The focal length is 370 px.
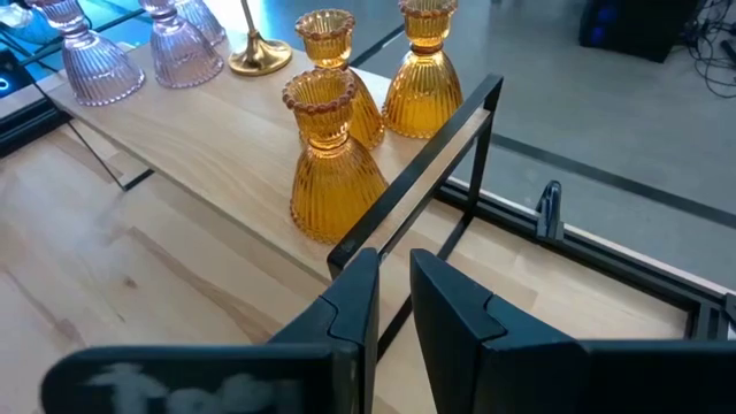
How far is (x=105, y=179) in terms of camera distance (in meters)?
0.512

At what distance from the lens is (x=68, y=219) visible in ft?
1.537

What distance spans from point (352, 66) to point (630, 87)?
59.91 inches

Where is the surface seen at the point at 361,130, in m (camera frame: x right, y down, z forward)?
(-0.004, -0.056, 0.282)

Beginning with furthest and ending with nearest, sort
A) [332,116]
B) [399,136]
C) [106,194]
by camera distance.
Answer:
1. [106,194]
2. [399,136]
3. [332,116]

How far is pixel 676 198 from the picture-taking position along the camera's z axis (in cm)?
145.8

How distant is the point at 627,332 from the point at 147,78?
527mm

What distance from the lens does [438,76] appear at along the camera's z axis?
0.280 meters

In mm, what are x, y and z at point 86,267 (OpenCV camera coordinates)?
(-317, 71, 419)

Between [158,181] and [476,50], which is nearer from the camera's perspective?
[158,181]

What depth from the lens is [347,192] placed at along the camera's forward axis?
0.742 ft

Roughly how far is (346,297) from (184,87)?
0.372 meters

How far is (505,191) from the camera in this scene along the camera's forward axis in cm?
155.3

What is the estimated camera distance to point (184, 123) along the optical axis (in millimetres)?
333

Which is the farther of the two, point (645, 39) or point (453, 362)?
point (645, 39)

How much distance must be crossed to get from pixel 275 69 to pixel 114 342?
311mm

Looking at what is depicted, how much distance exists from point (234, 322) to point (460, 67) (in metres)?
2.150

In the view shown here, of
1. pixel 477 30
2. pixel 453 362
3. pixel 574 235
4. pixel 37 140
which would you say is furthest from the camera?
pixel 477 30

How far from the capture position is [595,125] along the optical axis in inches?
69.58

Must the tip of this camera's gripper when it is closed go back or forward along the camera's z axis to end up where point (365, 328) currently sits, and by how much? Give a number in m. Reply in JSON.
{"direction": "back", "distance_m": 0.045}

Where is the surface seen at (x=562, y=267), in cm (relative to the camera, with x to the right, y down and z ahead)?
(19.7, 6.3, 37.4)

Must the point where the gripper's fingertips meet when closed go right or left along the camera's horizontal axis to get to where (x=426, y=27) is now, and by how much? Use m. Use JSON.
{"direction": "right", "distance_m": 0.029}

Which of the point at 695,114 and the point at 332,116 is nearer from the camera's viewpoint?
the point at 332,116

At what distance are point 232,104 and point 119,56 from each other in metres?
0.132

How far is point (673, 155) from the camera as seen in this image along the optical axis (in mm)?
1607

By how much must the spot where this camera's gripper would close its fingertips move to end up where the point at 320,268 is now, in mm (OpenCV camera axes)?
(-39, 20, 117)

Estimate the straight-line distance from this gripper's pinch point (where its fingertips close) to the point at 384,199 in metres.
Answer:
0.108
